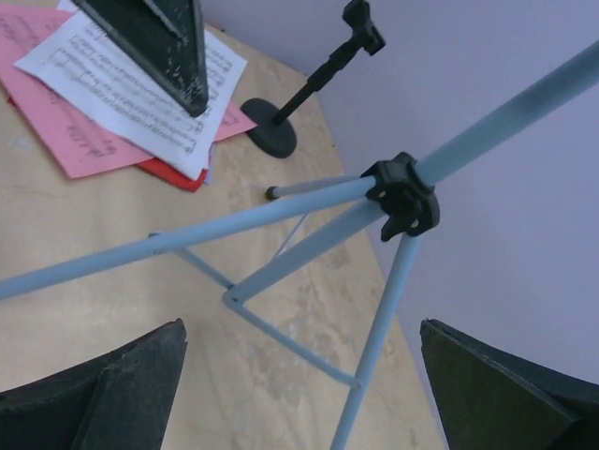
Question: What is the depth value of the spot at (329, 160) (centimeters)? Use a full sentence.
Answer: The spot at (329, 160) appears at a camera distance of 76.2cm.

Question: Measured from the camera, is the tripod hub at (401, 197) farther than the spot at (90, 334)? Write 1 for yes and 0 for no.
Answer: 0

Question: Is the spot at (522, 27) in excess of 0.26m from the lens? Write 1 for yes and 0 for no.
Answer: 1

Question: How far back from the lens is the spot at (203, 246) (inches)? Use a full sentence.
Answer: From the viewpoint of this photo, the spot at (203, 246) is 18.3in away.

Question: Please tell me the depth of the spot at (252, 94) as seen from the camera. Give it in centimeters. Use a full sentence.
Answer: The spot at (252, 94) sits 68.9cm from the camera.

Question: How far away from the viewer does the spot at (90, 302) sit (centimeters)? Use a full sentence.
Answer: The distance from the camera to the spot at (90, 302) is 35.2cm.

